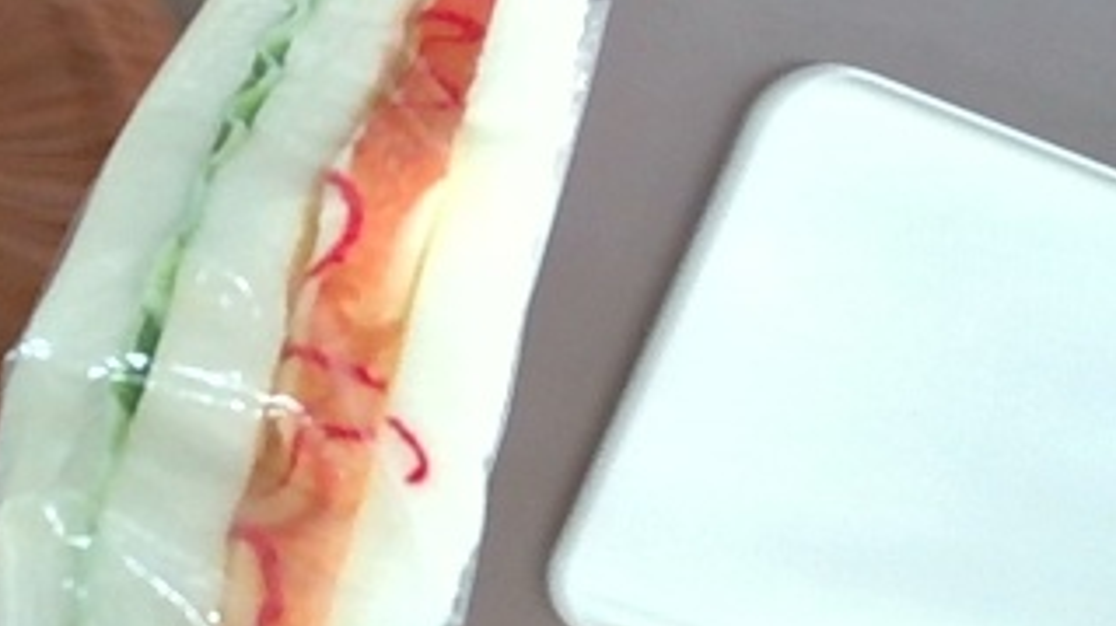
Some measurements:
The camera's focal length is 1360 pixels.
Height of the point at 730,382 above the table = 0.0 cm
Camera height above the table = 53.4 cm
